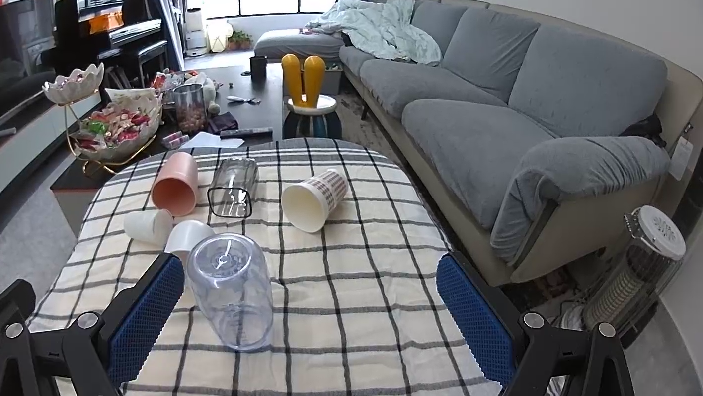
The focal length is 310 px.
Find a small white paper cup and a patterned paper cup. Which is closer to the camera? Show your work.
Small white paper cup: pixel (149, 226), depth ~ 37.0 cm
Patterned paper cup: pixel (306, 203), depth ~ 41.3 cm
Compare the depths: 37.0 < 41.3
Closer: small white paper cup
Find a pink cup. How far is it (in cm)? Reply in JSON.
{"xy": [174, 190], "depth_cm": 45.1}
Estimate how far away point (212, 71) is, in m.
1.593
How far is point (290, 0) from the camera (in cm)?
423.4
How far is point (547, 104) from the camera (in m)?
0.980
